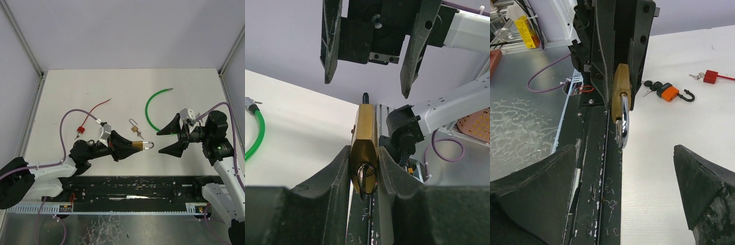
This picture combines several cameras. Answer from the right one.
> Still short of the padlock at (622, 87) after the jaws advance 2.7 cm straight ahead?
Yep.
